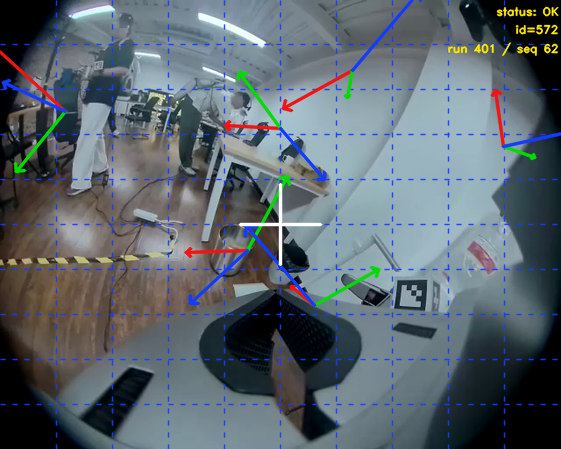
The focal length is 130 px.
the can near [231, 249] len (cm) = 39
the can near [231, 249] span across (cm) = 22
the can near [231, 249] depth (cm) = 74
